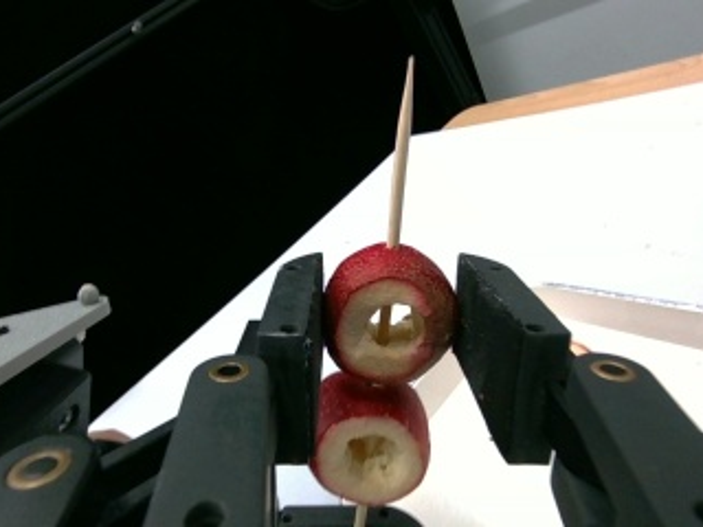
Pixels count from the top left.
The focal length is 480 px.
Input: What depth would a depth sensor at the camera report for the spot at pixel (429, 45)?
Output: 57.2 in.
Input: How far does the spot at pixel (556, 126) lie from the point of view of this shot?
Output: 16.4 in.
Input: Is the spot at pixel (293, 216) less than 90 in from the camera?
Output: Yes.
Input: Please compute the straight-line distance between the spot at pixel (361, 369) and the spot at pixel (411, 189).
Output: 16.4 in.
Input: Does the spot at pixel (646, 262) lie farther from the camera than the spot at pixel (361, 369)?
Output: Yes.
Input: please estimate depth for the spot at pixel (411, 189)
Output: 19.4 in.
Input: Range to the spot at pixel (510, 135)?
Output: 18.0 in.
